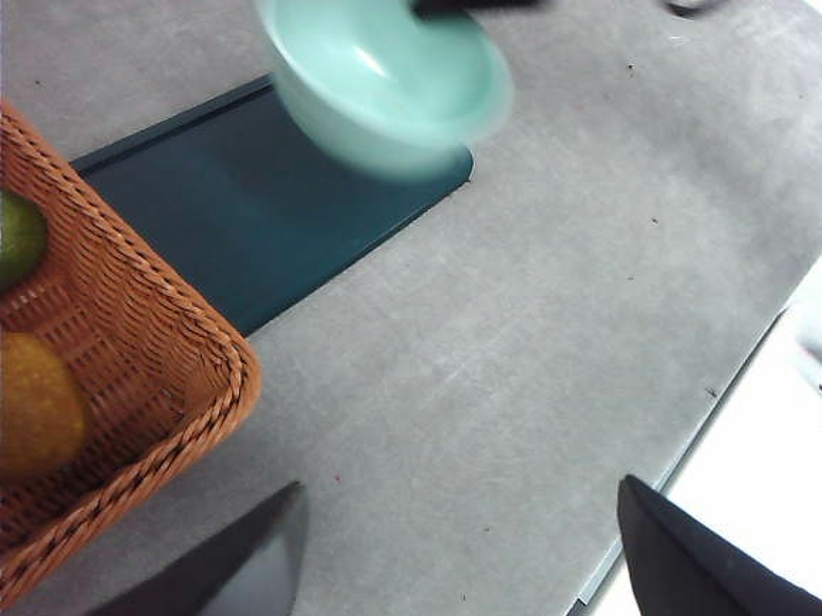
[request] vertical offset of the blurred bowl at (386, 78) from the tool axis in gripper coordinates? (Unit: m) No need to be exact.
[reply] 0.08 meters up
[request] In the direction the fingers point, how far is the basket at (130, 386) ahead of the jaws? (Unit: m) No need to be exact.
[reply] 0.22 meters
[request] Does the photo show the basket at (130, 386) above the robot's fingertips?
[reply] yep
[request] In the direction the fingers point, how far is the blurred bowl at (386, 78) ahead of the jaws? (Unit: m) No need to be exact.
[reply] 0.36 meters
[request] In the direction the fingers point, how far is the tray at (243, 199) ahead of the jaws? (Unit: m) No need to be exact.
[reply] 0.34 meters
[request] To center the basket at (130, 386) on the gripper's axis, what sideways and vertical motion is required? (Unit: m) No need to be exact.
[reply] 0.19 meters to the left, 0.08 meters down
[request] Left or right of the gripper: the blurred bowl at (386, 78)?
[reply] left
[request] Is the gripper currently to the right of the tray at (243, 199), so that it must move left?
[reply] yep
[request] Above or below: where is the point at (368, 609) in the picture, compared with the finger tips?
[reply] below
